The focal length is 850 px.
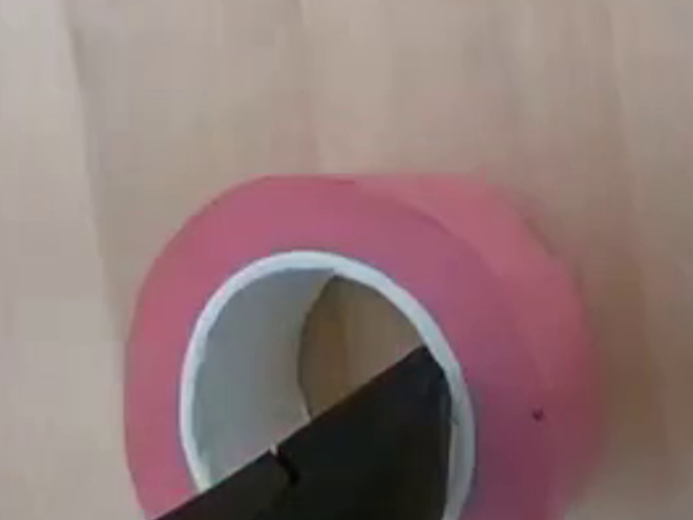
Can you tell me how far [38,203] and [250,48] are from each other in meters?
0.053

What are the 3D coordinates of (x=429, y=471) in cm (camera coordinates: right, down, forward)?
(0.9, 2.2, 8.9)

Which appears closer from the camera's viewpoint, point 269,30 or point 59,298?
point 269,30

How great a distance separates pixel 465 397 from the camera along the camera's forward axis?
9.8 cm

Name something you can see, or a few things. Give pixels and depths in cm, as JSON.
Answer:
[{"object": "red tape roll", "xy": [518, 353], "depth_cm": 9.7}]

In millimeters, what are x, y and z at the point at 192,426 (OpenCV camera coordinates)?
(-19, 22, 119)

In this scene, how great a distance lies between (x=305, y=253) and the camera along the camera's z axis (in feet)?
0.352

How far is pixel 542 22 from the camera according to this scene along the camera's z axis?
113 mm

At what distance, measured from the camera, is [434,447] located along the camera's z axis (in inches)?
3.57

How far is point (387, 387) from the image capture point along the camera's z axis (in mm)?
91

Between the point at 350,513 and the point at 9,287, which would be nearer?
the point at 350,513

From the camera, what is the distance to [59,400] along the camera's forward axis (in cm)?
16.7

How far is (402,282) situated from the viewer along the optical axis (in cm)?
10.0

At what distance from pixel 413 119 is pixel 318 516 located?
0.237ft

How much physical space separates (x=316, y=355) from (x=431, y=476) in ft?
0.162

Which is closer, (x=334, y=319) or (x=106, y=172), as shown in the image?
(x=334, y=319)

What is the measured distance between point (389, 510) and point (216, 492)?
15 millimetres

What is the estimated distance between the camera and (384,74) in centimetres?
12.7
